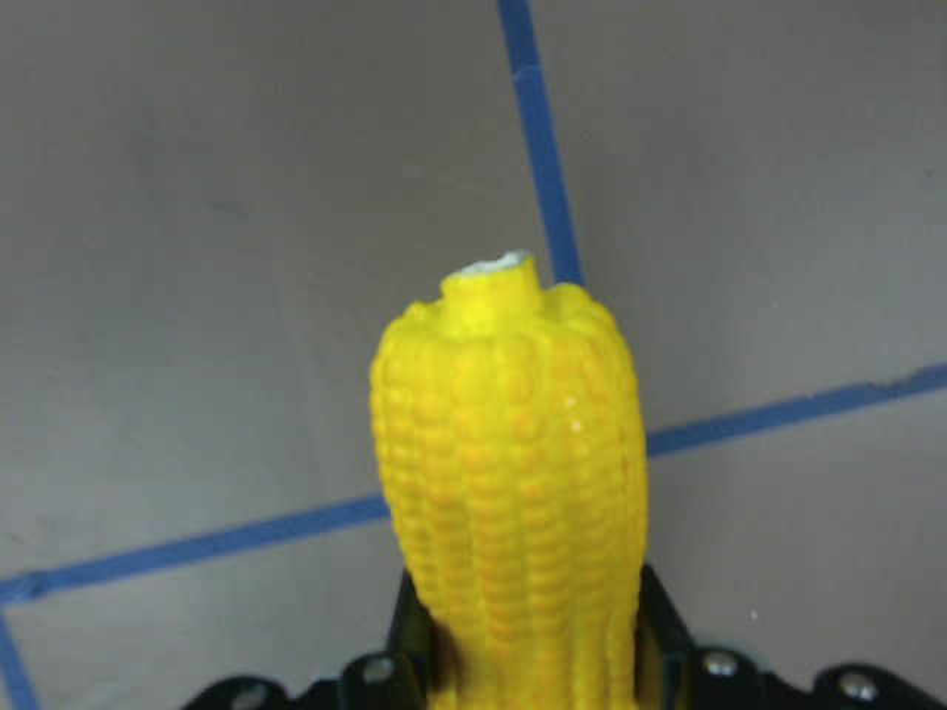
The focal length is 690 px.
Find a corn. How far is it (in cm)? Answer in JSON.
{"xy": [508, 420], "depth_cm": 11.5}
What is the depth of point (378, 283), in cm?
23.6
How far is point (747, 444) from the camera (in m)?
0.26
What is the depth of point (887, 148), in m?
0.24
